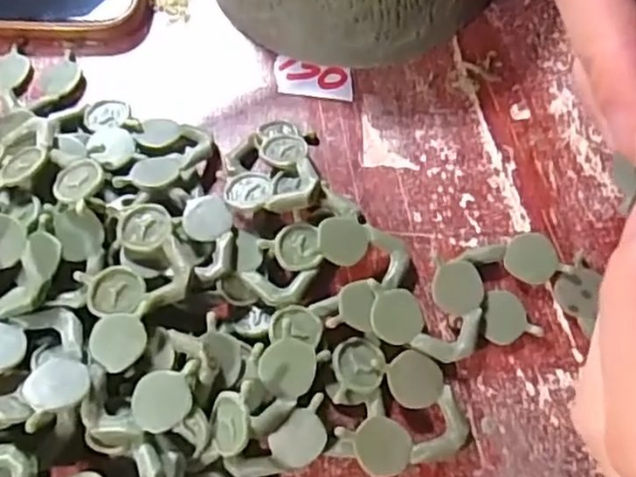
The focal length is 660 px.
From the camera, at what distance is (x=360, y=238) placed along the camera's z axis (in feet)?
0.655

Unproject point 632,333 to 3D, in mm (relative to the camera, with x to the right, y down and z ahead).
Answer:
(50, 15, 104)

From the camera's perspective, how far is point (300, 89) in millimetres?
234

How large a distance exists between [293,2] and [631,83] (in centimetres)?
12.6

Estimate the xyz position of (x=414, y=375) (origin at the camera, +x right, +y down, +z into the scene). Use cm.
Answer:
(2.8, 3.8, 18.7)

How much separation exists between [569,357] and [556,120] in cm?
8.1

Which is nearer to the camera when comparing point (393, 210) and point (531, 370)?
point (531, 370)

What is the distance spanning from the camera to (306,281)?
19.8cm

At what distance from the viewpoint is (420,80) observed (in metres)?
0.232

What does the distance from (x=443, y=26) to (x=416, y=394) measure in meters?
0.128

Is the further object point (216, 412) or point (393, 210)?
point (393, 210)

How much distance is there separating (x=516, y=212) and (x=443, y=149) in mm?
32

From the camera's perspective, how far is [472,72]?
0.230m

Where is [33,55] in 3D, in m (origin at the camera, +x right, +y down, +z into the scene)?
(-0.107, -0.069, 0.252)

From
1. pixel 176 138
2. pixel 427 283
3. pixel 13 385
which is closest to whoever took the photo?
pixel 13 385

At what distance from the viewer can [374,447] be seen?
17.8 cm

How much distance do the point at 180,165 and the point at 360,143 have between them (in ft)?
0.197

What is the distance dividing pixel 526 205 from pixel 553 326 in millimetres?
40

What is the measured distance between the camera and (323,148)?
22.4 cm

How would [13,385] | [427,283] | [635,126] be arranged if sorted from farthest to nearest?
[427,283], [13,385], [635,126]

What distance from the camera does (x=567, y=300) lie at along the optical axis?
7.61 inches

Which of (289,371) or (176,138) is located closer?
(289,371)

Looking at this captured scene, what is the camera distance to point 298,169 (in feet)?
0.686
